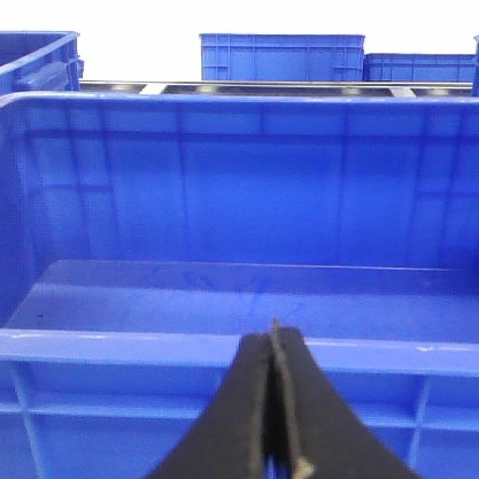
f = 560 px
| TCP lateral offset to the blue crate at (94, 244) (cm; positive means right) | -16.1 |
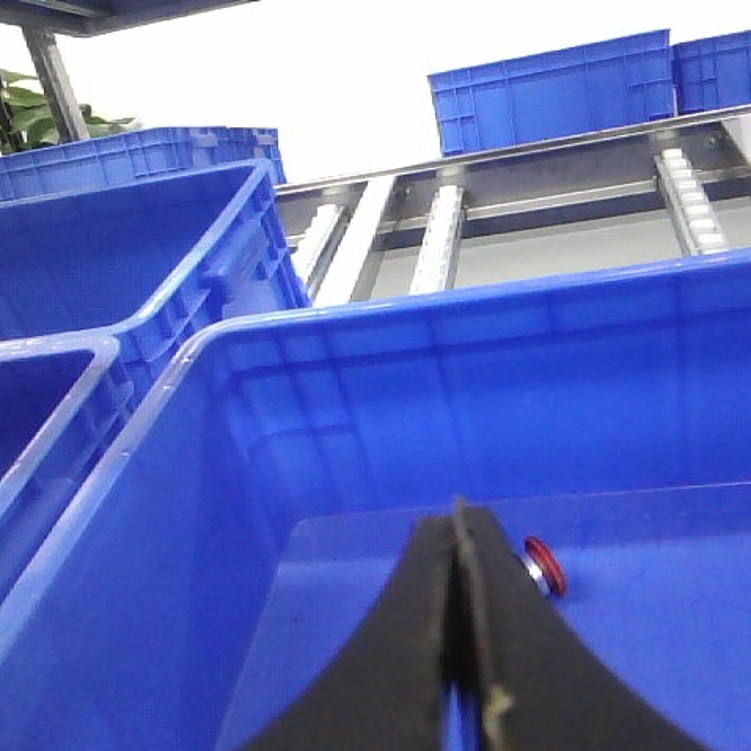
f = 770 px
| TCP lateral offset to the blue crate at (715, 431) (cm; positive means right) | +16.3 |
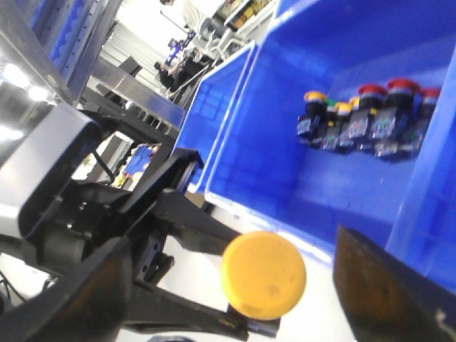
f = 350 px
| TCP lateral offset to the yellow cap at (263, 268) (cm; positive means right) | +1.4 |
